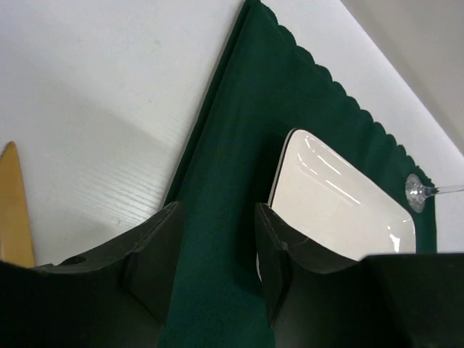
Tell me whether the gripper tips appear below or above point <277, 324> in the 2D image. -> The gripper tips appear above point <277, 324> in the 2D image.
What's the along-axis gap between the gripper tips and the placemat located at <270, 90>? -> The gripper's remaining advance to be level with the placemat located at <270, 90> is 176mm.
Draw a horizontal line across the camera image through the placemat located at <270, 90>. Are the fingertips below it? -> Yes.
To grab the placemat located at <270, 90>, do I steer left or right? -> To center on the placemat located at <270, 90>, the arm must translate right.
